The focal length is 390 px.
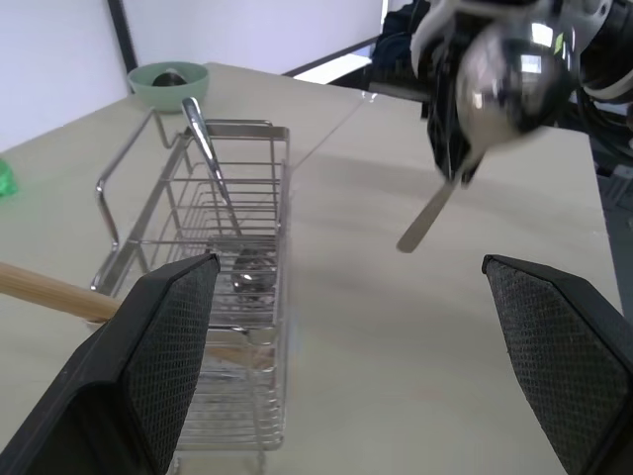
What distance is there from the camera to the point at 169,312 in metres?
0.071

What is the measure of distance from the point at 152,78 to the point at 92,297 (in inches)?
24.90

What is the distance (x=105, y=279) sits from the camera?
0.596 feet

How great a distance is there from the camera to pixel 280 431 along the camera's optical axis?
0.255m

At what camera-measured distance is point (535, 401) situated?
0.258 feet

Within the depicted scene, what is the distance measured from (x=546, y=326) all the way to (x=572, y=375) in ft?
0.034

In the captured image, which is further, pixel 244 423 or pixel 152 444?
pixel 244 423

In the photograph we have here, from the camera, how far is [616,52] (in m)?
0.264

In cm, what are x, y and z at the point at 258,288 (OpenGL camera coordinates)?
(-4.8, -4.1, -32.9)

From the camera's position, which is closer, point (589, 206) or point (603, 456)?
point (603, 456)

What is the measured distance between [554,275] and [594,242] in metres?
0.444

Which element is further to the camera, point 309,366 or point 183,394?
point 309,366

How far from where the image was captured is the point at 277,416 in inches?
8.90

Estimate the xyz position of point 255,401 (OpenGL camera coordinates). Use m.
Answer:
(-0.033, -0.088, -0.210)

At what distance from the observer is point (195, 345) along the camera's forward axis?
84mm

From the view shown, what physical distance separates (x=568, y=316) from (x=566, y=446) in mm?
23

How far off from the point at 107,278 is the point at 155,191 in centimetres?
7.5

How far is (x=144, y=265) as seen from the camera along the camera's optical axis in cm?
23.0

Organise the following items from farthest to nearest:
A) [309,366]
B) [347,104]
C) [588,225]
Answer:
[347,104], [588,225], [309,366]

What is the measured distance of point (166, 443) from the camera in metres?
0.069

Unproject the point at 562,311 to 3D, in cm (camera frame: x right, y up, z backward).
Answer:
(4.5, -1.3, -7.0)

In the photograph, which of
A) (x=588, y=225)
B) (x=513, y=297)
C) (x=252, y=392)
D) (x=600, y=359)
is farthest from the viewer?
(x=588, y=225)
